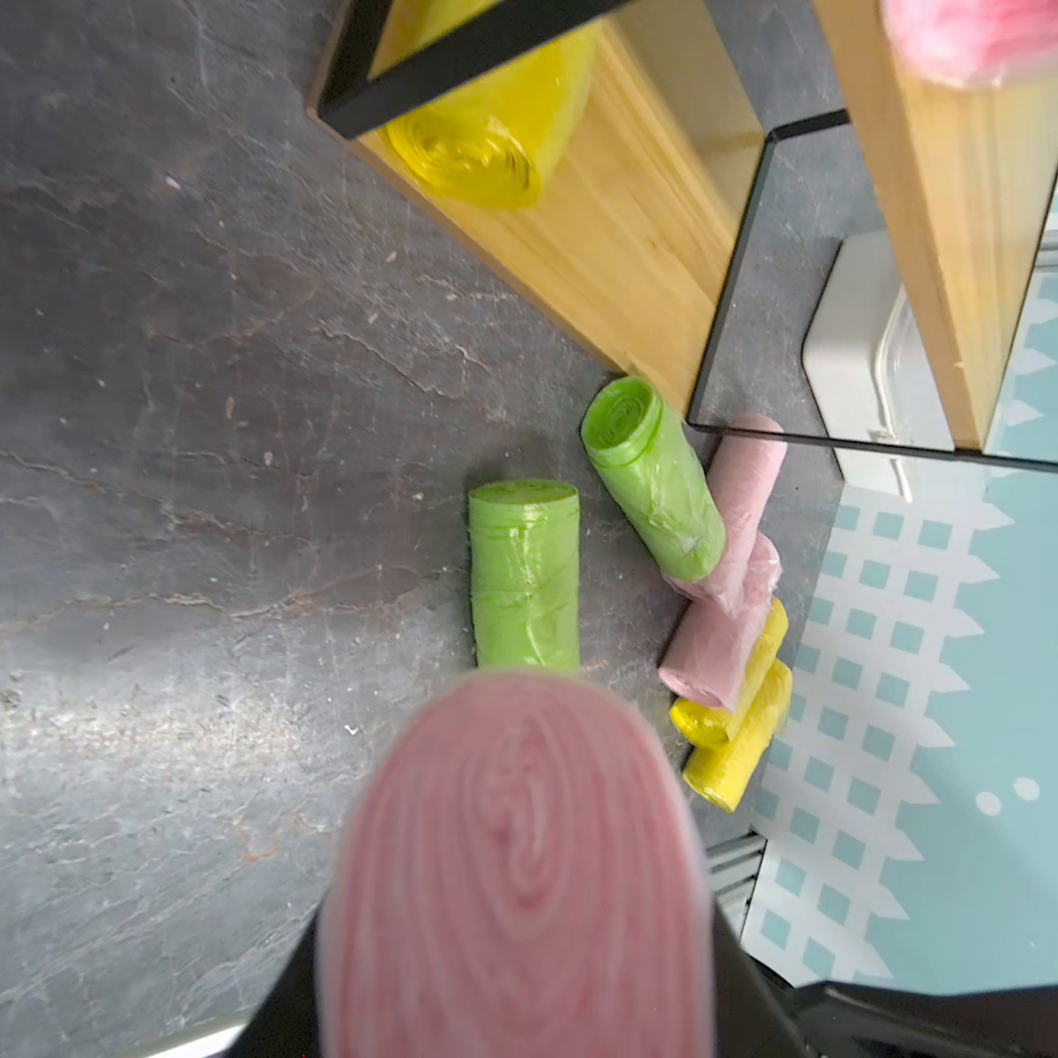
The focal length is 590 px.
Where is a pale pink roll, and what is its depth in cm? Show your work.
Position in the image: (706, 659)
Edges: (689, 606), (762, 629)
Apparent span = sqrt((762 - 689)^2 + (629 - 606)^2) = 77 px
Actual span: about 5.5 cm
Depth = focal length * actual span / apparent span = 590 * 5.5 / 77 = 42.1 cm
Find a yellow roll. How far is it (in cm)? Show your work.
Position in the image: (718, 769)
Edges: (704, 797), (781, 662)
Apparent span = sqrt((781 - 704)^2 + (797 - 662)^2) = 155 px
Actual span: about 12.8 cm
Depth = focal length * actual span / apparent span = 590 * 12.8 / 155 = 48.7 cm
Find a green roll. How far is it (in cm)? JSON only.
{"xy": [641, 453], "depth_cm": 31.9}
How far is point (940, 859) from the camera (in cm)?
61.3
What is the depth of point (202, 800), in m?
0.224
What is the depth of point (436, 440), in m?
0.272
